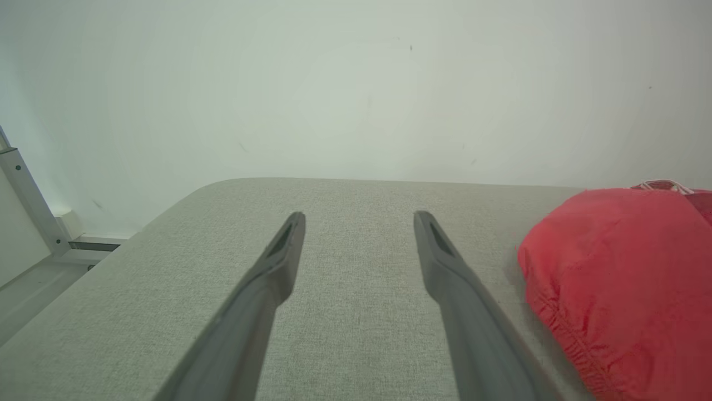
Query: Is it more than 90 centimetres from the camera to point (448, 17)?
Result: no
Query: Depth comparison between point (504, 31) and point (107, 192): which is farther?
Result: point (107, 192)
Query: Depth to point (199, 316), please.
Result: 24.5 centimetres
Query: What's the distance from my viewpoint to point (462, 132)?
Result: 65.7 centimetres
